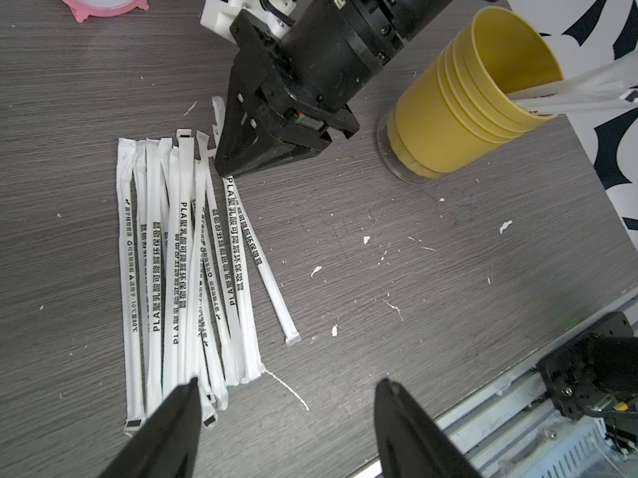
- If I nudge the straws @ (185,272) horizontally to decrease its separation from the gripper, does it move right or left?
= right
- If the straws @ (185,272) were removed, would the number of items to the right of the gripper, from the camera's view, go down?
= no
